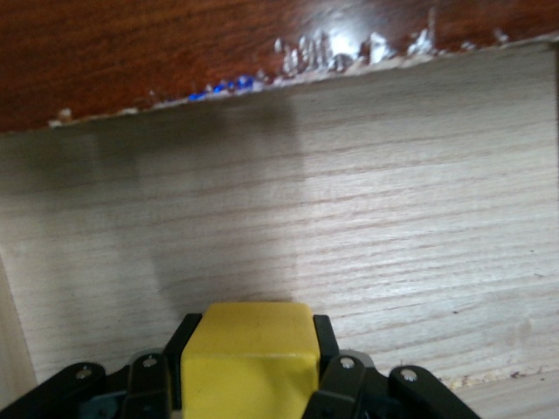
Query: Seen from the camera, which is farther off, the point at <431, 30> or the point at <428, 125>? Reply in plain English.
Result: Of the point at <431, 30> and the point at <428, 125>, the more remote from the camera is the point at <428, 125>.
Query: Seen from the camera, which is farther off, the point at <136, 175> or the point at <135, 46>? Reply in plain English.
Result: Of the point at <136, 175> and the point at <135, 46>, the more remote from the camera is the point at <136, 175>.
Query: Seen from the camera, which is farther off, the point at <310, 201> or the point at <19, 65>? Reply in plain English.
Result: Of the point at <310, 201> and the point at <19, 65>, the more remote from the camera is the point at <310, 201>.
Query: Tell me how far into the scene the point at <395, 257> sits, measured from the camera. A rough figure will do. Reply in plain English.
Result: Looking through the camera, the point at <395, 257> is about 18 centimetres away.
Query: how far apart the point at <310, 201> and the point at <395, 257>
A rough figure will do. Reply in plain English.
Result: The straight-line distance between the point at <310, 201> and the point at <395, 257> is 5 centimetres.
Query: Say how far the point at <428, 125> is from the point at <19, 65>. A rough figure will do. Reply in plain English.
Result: Measured point to point, the point at <428, 125> and the point at <19, 65> are 16 centimetres apart.
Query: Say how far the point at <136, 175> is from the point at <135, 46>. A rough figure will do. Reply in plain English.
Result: The segment joining the point at <136, 175> and the point at <135, 46> has a length of 10 centimetres.
